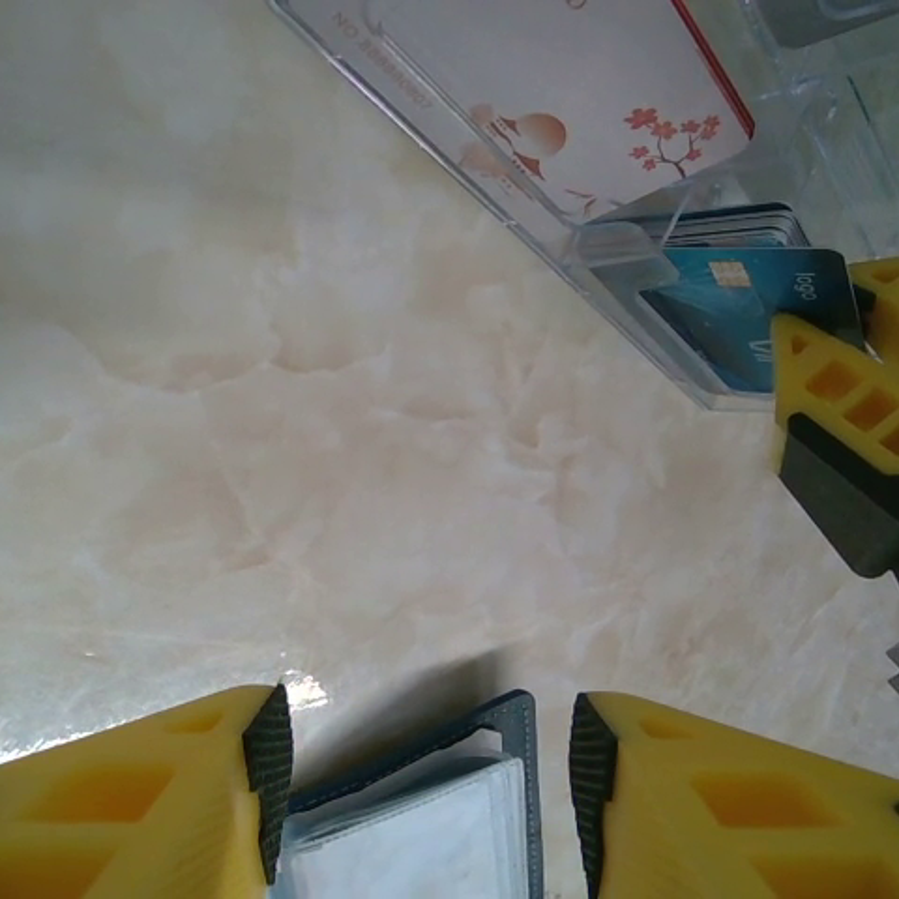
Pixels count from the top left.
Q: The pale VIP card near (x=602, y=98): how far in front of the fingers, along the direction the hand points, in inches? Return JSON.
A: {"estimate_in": 3.9}
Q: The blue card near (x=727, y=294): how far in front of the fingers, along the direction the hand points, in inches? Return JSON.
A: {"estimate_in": 4.6}
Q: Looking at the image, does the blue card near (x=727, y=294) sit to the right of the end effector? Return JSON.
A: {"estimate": true}
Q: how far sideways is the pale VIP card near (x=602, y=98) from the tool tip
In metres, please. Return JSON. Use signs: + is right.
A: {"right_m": 0.035}
